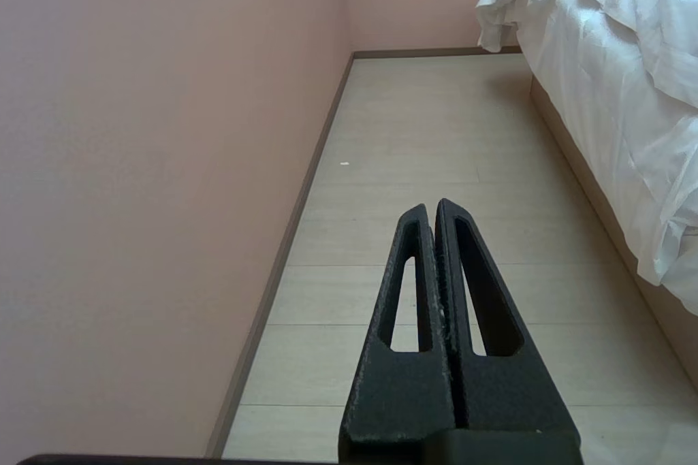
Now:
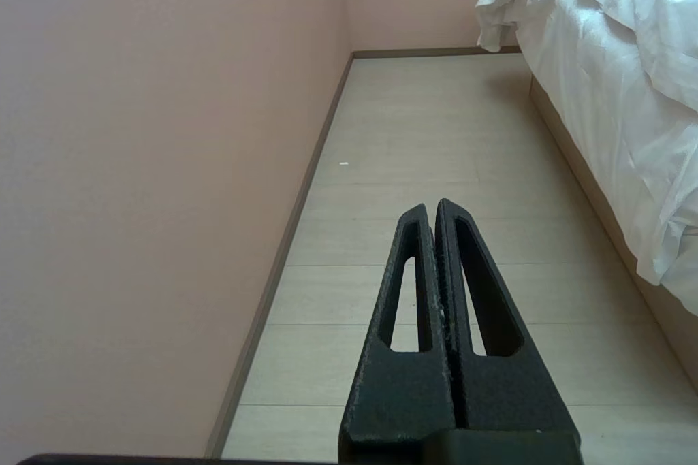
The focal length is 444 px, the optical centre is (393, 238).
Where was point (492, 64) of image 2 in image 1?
[493, 64]
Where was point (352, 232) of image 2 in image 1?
[352, 232]
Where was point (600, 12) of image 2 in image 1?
[600, 12]
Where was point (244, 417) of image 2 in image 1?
[244, 416]
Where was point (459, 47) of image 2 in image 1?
[460, 47]
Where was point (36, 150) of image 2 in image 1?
[38, 149]
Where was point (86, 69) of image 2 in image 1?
[88, 68]
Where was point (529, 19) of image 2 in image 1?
[530, 19]
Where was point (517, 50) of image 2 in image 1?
[517, 50]
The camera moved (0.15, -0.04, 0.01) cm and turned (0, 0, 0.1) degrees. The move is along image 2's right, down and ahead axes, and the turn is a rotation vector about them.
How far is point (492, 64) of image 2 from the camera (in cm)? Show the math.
Same point in image 1: (493, 64)
Lens distortion: small
Corrected for the turn = (493, 64) rotated by (0, 0, -0.1) degrees = (493, 64)
Parallax in x = 493 - 492 = 1 px, too small to triangulate
Depth by eye ≈ 222.5 cm
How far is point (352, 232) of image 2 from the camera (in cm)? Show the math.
Same point in image 1: (352, 232)
Lens distortion: small
Corrected for the turn = (352, 232) rotated by (0, 0, -0.1) degrees = (352, 232)
Parallax in x = 352 - 352 = 0 px, too small to triangulate
Depth by eye ≈ 123.9 cm
